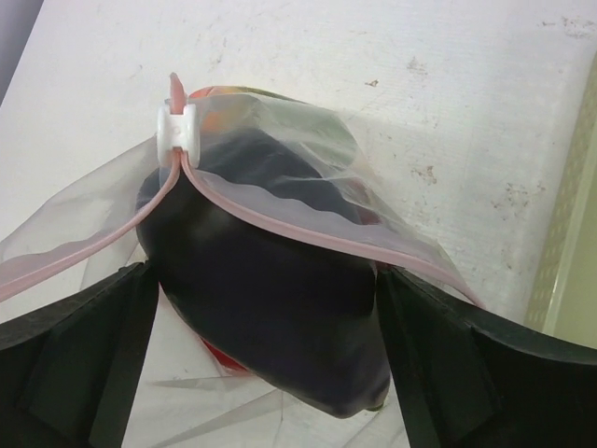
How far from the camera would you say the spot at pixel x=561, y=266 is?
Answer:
About 229 mm
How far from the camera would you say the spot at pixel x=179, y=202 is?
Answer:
About 131 mm
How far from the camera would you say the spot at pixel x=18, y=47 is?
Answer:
About 504 mm
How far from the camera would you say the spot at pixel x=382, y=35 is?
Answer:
About 367 mm
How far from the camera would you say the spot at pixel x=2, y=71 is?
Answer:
About 495 mm
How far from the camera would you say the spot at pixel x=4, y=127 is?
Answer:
About 477 mm
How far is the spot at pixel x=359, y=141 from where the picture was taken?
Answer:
About 355 mm
